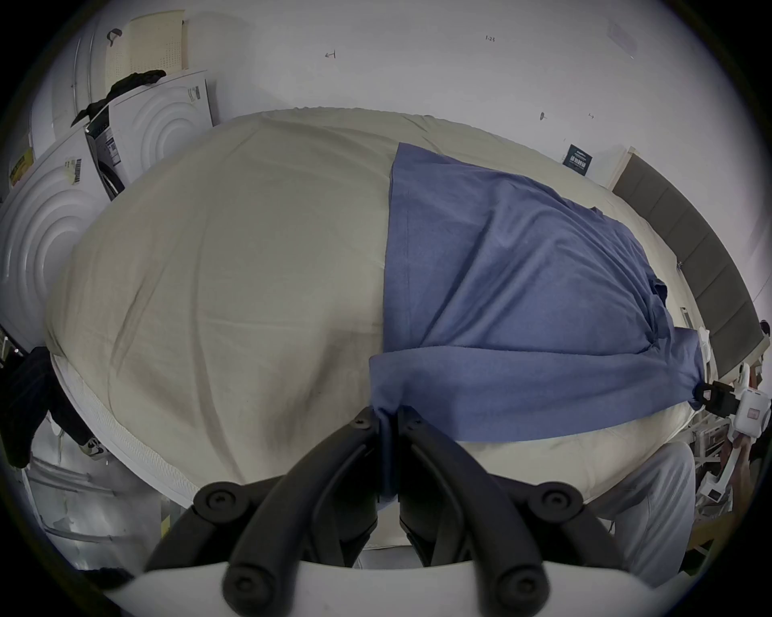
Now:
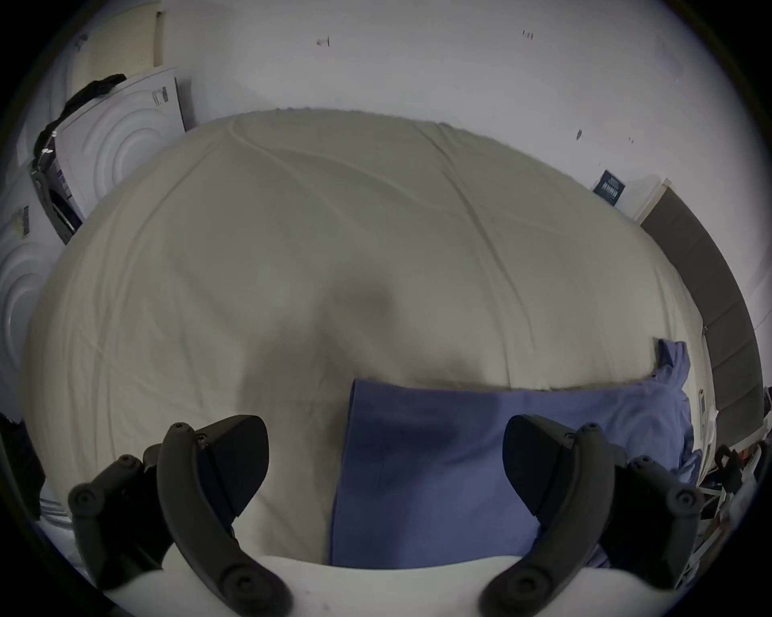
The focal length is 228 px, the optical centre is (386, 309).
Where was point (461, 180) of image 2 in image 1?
[435, 139]
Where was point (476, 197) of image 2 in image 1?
[443, 145]
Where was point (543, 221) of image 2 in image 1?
[491, 157]
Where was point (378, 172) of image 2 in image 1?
[385, 134]
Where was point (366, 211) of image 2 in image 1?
[382, 145]
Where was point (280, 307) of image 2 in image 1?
[348, 165]
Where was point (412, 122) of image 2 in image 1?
[402, 115]
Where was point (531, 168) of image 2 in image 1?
[493, 139]
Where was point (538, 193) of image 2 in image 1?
[493, 148]
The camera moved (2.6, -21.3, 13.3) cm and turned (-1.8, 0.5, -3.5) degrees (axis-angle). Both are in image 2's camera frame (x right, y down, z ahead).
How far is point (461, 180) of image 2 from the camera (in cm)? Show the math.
Same point in image 1: (435, 139)
Lens distortion: too large to triangulate
Depth ~ 27.4 cm
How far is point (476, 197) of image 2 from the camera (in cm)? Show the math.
Same point in image 1: (443, 145)
Lens distortion: too large to triangulate
Depth ~ 25.3 cm
